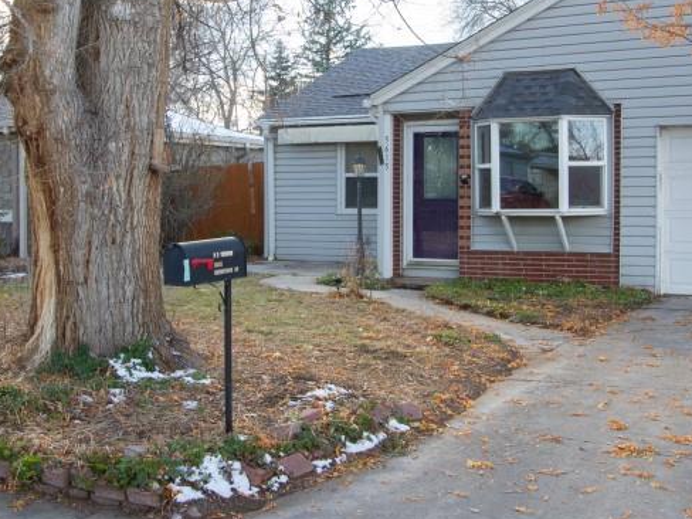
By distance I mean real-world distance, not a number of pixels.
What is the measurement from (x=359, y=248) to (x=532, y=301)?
147 inches

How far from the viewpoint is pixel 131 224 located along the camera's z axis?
6.76 meters

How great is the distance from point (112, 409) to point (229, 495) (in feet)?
4.41

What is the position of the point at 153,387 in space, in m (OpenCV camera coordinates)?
(-1.28, 0.85, 6.48)

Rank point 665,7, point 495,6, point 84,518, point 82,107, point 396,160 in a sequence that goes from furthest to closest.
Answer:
point 495,6
point 396,160
point 665,7
point 82,107
point 84,518

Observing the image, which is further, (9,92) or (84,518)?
(9,92)

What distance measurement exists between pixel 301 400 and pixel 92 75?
266cm

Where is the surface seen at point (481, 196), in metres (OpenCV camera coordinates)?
(1.91, -0.89, 13.51)

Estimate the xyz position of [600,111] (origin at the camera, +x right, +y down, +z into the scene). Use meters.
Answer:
(3.33, -1.94, 12.49)

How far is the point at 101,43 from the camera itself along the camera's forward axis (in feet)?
21.8

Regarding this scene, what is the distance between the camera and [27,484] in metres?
5.36

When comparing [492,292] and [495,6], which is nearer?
[492,292]

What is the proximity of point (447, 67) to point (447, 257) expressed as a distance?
2.88 m

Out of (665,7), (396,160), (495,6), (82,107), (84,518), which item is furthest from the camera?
(495,6)

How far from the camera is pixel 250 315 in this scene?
34.5ft

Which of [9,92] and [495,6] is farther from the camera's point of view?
[495,6]

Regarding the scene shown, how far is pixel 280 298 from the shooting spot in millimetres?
12124

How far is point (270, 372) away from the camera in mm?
7209

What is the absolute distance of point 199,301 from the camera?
12005 millimetres

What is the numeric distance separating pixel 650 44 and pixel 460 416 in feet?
23.8

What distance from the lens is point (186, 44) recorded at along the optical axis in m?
8.95

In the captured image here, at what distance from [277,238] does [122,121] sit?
38.4 ft

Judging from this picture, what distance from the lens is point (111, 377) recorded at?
6.52 metres
